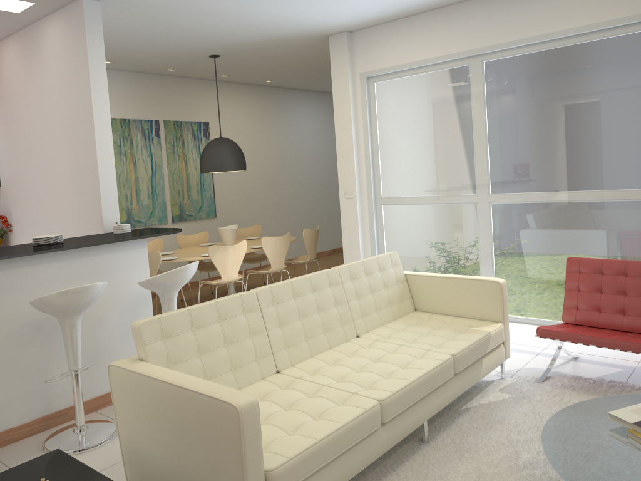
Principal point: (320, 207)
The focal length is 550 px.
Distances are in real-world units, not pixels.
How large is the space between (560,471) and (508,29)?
4182 millimetres

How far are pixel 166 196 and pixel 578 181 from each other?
5.53 m

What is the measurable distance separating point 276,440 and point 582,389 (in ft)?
7.87

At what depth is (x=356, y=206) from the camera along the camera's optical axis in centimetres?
642

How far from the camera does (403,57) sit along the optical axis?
5.95 metres

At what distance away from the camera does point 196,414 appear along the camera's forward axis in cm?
226

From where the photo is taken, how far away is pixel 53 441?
3454 mm

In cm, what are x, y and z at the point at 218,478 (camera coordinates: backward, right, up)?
(-220, -40, -108)

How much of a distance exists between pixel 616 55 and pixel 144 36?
15.1ft

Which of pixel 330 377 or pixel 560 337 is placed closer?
pixel 330 377

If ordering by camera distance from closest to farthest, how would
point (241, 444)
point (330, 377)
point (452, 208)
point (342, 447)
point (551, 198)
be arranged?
point (241, 444) → point (342, 447) → point (330, 377) → point (551, 198) → point (452, 208)

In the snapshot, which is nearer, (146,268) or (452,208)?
(146,268)

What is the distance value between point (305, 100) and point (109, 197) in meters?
6.20

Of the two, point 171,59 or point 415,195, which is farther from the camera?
point 171,59

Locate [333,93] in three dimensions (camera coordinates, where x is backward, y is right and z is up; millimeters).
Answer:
(-6482, 157, 1342)

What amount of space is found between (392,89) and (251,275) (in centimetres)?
439

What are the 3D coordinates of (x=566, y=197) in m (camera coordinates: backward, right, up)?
(-5.05, 2.24, 0.09)

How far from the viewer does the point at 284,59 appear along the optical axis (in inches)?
299

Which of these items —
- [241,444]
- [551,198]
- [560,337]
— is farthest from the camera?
[551,198]

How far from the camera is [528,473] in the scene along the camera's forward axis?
279 centimetres

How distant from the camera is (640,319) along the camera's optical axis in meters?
3.86

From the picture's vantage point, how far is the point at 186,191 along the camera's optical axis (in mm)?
8343

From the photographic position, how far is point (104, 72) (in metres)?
4.75
